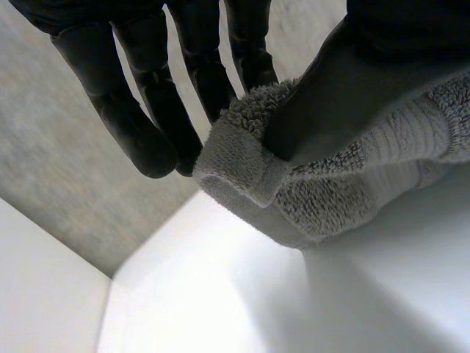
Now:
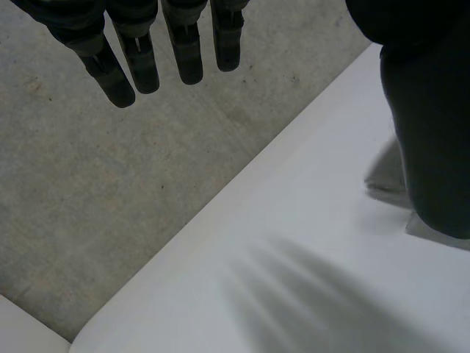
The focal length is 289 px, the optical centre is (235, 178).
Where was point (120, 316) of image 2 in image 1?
[158, 255]
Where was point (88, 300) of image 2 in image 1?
[125, 241]
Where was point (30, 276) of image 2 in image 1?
[71, 217]
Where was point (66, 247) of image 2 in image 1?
[103, 191]
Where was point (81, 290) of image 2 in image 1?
[118, 232]
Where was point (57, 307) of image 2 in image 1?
[97, 247]
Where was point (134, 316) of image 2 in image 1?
[172, 254]
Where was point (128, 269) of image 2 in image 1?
[160, 214]
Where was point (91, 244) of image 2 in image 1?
[126, 189]
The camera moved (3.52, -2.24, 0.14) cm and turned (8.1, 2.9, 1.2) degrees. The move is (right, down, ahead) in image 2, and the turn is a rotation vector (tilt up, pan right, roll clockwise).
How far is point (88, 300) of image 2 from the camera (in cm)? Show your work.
In image 1: (125, 241)
Lens distortion: small
With the camera's turn undone = (125, 241) rotated by (-8.1, -2.9, -1.2) degrees = (105, 290)
Shift in x = 105 - 88 = 17 px
Pixels from centre = 105 - 235 = -130 px
Depth = (focal length * move right - pixels from centre * move ahead) / shift = (289 * 3.52 - (-130) * 0.14) / 17 = (1017.28 - (-18.2)) / 17 = 1035.48 / 17 = 60.9 cm
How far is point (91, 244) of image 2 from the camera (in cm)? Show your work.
In image 1: (126, 189)
Lens distortion: small
With the camera's turn undone = (126, 189) rotated by (-8.1, -2.9, -1.2) degrees = (108, 234)
Shift in x = 108 - 91 = 17 px
Pixels from centre = 108 - 235 = -127 px
Depth = (focal length * move right - pixels from centre * move ahead) / shift = (289 * 3.52 - (-127) * 0.14) / 17 = (1017.28 - (-17.78)) / 17 = 1035.06 / 17 = 60.9 cm
